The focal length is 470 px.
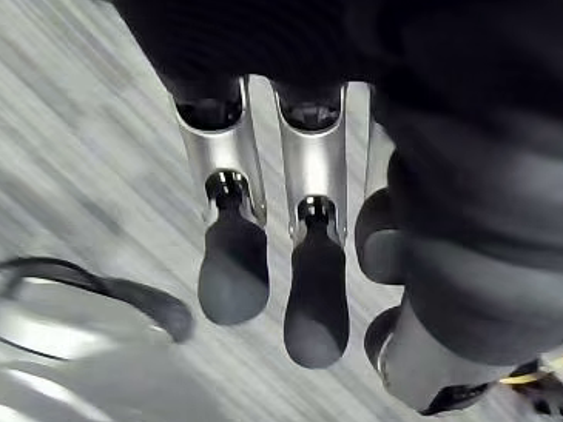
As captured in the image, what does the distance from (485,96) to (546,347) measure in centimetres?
5.5

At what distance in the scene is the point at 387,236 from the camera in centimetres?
11.0

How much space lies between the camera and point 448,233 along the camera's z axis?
7.3cm

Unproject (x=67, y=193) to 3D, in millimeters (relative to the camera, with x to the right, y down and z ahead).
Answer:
(-257, -17, 656)

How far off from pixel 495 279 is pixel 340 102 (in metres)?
0.069

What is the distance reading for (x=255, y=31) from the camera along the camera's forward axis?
89mm

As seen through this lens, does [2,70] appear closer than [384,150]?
No

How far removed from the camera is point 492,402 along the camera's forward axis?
830 millimetres

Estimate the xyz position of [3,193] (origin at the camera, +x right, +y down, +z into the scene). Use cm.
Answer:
(-31.7, -1.6, 63.8)

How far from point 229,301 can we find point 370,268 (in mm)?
40

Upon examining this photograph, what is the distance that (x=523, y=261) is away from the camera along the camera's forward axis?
68 mm

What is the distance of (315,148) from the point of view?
133 millimetres

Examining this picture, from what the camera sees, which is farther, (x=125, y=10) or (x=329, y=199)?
(x=329, y=199)

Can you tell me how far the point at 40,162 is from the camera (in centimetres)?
65.5

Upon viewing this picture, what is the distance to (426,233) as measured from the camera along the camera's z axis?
7.6cm

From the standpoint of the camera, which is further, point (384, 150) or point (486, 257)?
point (384, 150)

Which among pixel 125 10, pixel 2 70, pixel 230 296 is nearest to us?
pixel 125 10

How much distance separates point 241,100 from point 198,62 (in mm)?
25

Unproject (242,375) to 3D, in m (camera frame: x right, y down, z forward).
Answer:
(-0.054, 0.239, 0.684)

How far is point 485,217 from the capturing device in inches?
2.64

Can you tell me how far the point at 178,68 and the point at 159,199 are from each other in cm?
59.8

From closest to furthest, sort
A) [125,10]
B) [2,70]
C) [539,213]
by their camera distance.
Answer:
[539,213]
[125,10]
[2,70]
